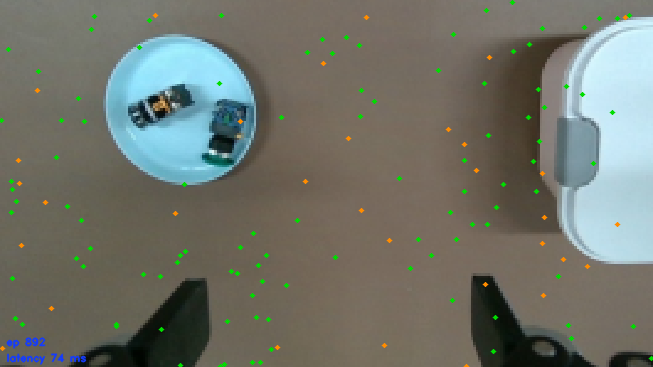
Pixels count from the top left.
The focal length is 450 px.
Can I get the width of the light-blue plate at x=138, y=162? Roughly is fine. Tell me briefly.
Measured across, the light-blue plate at x=138, y=162 comes to 184 mm.

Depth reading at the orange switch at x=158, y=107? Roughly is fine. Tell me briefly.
From the viewpoint of this photo, the orange switch at x=158, y=107 is 520 mm away.

